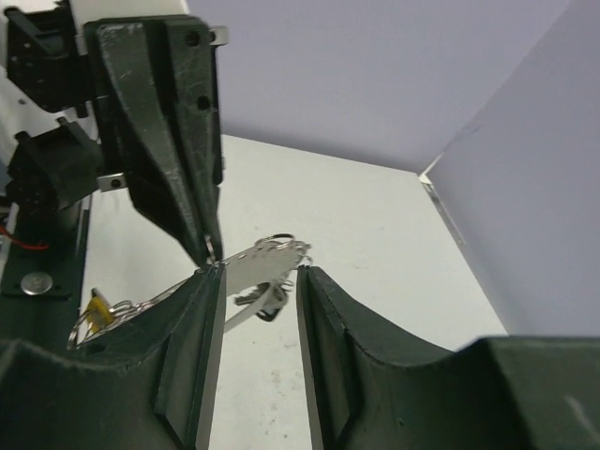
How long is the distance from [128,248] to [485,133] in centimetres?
75.1

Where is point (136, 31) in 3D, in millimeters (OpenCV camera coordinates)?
(-79, -93, 189)

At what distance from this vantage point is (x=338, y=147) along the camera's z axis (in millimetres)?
890

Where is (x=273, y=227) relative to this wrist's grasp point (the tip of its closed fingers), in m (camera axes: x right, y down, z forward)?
(-0.030, -0.014, 0.513)

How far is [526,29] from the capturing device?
763mm

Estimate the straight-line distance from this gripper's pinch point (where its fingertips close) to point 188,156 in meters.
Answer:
0.083

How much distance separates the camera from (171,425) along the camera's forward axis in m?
0.069

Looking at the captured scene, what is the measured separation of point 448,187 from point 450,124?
0.143m

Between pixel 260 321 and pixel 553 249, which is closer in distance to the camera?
pixel 260 321

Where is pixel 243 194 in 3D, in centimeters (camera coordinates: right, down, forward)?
(-9.6, -5.1, 68.0)

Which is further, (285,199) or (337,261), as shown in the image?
(285,199)

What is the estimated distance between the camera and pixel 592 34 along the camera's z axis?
712 millimetres

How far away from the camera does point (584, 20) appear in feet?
2.374

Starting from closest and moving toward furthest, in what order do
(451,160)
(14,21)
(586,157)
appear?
1. (14,21)
2. (586,157)
3. (451,160)

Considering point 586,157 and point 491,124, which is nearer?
point 586,157

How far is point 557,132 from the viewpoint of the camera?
752 millimetres

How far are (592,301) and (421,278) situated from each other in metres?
0.261

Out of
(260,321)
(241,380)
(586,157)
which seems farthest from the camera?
(586,157)

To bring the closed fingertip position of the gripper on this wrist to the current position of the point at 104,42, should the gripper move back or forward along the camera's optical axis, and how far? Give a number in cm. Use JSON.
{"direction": "forward", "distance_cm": 3.5}

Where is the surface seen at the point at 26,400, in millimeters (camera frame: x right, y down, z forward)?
(-23, 15, 33)

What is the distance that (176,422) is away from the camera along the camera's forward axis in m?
0.073

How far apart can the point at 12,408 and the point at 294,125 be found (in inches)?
31.88

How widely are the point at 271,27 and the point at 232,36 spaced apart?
0.205 feet

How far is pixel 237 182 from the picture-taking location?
27.35 inches

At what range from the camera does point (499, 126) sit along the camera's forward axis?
858 millimetres

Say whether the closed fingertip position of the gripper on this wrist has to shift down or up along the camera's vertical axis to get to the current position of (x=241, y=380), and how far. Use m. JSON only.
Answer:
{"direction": "down", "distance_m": 0.163}

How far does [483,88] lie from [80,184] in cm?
78.8
